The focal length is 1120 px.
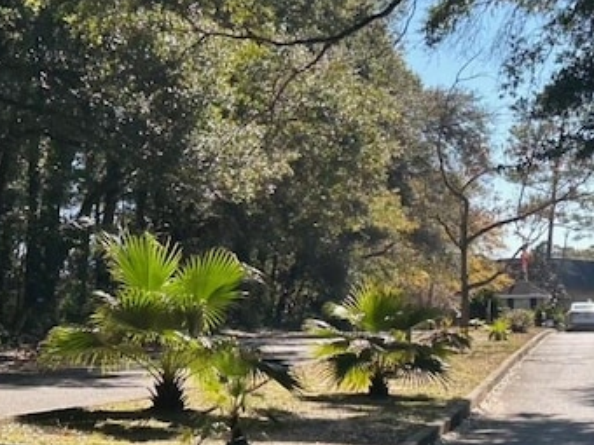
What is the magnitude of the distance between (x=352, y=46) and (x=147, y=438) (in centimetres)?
1785

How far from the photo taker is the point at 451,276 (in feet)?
189

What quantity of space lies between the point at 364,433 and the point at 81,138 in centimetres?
1259

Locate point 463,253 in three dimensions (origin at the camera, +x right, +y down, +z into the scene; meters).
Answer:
(5.28, 0.99, 35.02)

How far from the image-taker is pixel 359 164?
3216 cm

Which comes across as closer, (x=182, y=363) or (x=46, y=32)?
(x=182, y=363)

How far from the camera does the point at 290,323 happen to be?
51720 millimetres

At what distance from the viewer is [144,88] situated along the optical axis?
21.1 metres

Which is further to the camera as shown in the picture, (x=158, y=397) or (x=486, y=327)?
(x=486, y=327)

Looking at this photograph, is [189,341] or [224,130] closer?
[189,341]

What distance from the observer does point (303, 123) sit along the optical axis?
78.9ft

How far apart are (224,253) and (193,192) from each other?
37.0 feet

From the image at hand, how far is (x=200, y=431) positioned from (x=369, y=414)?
4.35m

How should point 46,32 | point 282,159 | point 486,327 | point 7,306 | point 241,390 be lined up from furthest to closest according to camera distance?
point 486,327
point 7,306
point 282,159
point 46,32
point 241,390

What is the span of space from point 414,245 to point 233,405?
4343 cm

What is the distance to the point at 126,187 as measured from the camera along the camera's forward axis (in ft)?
109

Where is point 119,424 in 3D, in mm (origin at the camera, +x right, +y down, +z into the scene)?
(-1899, 2177, 12072)

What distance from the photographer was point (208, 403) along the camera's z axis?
46.6ft

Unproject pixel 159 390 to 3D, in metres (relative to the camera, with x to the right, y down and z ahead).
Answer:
(-1.61, 1.97, 13.19)

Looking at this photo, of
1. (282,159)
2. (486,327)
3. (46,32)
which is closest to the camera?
(46,32)

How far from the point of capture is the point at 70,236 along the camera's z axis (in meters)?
29.8

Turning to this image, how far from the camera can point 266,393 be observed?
53.5 feet

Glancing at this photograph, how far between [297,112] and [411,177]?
2460 cm
